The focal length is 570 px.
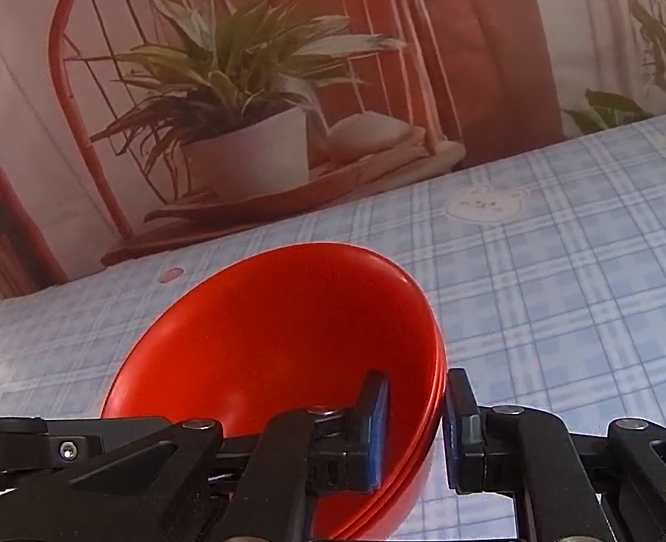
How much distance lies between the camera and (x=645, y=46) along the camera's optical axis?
1.657 ft

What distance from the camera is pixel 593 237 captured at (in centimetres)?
34.8

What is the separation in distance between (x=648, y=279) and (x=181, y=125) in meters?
0.490

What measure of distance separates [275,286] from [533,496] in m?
0.145

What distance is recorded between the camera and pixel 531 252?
0.362m

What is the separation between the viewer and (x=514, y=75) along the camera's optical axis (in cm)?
54.9

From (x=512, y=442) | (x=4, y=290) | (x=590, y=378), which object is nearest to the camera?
(x=512, y=442)

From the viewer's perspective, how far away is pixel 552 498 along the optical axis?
65mm

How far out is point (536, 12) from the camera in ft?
1.649

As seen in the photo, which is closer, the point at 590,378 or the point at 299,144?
the point at 590,378

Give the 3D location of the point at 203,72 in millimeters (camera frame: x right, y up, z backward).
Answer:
(-139, 204, -559)

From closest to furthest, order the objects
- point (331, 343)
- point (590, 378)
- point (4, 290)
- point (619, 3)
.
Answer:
point (331, 343) < point (590, 378) < point (619, 3) < point (4, 290)

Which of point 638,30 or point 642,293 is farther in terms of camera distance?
point 638,30

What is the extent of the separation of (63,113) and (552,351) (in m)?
0.576

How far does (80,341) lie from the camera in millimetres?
503

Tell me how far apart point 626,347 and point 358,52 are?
0.399m

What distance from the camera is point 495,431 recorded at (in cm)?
9.6

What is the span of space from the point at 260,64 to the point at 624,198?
1.226 feet

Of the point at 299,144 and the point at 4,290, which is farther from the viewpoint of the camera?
the point at 4,290

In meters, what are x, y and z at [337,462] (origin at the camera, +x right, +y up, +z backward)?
(0.000, -0.032, -0.092)

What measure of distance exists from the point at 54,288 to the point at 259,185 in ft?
0.917

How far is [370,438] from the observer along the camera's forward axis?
0.321ft

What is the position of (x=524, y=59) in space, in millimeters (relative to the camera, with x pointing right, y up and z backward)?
(193, 220, -536)
